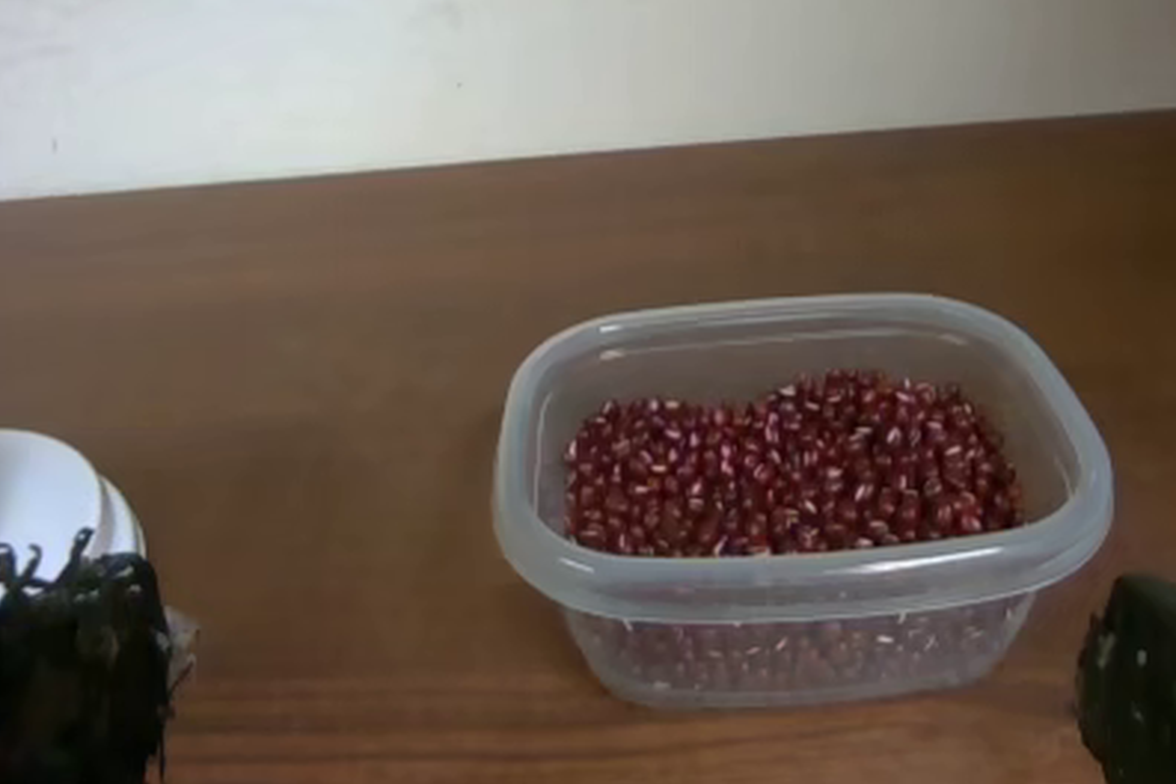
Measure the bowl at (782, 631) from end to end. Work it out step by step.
Physical size ≈ 15.5 cm
Opposite edges: (494, 519), (1107, 483)
Apparent size = sqrt((1107 - 494)^2 + (519 - 483)^2) = 614 px
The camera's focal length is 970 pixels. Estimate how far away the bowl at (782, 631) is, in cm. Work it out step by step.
Depth = focal length * physical size / apparent size = 970 * 15.5 / 614 = 24.5 cm
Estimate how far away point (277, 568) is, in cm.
33.3
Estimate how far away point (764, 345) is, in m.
0.32
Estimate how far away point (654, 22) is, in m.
0.59
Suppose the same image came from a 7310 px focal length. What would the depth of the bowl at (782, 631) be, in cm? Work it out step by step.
Depth = focal length * physical size / apparent size = 7310 * 15.5 / 614 = 184.5 cm
